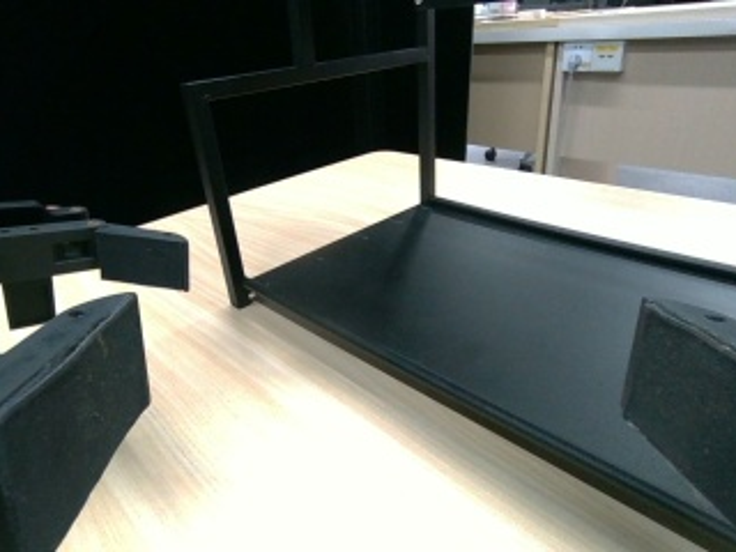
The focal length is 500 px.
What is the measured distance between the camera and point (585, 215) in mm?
443

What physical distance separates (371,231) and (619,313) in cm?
19.1

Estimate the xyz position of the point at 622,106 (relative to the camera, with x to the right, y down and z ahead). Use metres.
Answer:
(0.745, -0.498, 1.516)

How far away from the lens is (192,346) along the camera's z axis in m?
0.29

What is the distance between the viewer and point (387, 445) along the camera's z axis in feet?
0.71

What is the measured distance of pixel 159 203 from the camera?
4.161 ft

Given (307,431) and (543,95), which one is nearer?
(307,431)

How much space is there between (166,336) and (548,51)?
1563 mm

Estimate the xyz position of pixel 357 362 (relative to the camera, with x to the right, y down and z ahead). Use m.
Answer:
(-0.006, 0.047, 0.272)

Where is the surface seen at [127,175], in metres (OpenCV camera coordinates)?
(-0.594, -0.247, 1.194)

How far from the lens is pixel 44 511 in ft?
0.20

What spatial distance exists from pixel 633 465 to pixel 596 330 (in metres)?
0.09

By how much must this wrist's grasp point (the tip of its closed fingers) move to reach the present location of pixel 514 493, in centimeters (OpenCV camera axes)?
(5.4, 7.6, 8.1)

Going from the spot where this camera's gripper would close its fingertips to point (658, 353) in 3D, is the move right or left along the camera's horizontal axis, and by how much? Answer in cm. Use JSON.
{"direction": "right", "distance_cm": 4.7}

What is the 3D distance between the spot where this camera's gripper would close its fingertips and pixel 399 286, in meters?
0.21

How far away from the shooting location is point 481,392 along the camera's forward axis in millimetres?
228

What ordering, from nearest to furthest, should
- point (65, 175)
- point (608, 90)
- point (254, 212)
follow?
point (254, 212) → point (65, 175) → point (608, 90)

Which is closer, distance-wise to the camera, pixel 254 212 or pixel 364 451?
pixel 364 451

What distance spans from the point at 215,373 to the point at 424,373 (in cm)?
11.4

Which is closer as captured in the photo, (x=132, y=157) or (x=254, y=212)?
(x=254, y=212)

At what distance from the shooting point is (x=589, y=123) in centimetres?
159.9

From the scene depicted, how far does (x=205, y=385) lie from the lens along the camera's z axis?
0.854 ft

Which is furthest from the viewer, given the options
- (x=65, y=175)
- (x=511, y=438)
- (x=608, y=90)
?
(x=608, y=90)

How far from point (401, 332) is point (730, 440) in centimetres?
20.1

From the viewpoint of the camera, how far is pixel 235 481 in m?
0.20

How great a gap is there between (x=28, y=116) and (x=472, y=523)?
1215 millimetres

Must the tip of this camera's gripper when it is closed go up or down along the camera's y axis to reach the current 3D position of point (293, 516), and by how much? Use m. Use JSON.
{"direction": "down", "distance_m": 0.085}
